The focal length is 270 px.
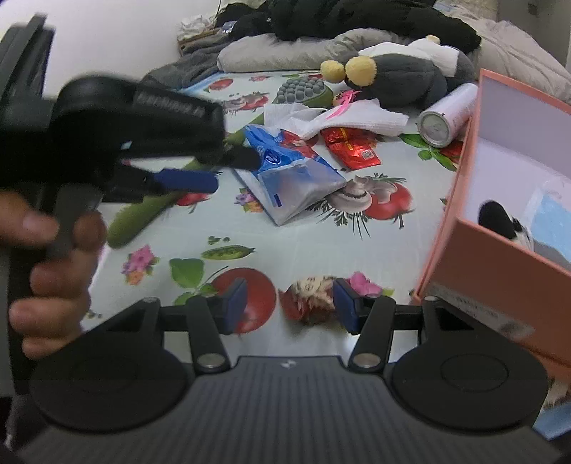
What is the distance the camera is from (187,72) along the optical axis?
27.86 inches

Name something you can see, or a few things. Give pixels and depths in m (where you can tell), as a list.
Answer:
- black-and-white plush (500, 220): 0.144 m
- fruit-printed tablecloth (249, 228): 0.301 m
- salmon-pink box (449, 228)

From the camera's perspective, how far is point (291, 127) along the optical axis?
40.3 centimetres

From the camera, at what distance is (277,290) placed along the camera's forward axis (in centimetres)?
24.5

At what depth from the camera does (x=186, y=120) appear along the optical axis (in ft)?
0.365

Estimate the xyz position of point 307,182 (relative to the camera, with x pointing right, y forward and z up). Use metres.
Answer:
(0.020, 0.289, 0.044)

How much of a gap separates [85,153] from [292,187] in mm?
214

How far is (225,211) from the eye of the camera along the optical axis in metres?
0.325

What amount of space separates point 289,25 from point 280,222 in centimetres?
64.9

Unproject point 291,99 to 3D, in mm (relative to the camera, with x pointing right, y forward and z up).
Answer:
(3, 417, 210)

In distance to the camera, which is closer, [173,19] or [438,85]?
[438,85]

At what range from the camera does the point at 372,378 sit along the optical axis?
0.181ft

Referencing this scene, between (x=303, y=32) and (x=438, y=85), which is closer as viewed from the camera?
(x=438, y=85)

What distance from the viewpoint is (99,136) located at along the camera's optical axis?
9.1cm

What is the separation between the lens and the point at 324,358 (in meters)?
0.063

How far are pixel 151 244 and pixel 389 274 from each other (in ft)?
0.930

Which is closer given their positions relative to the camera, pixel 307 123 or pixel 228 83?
pixel 307 123

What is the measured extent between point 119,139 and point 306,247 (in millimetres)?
207
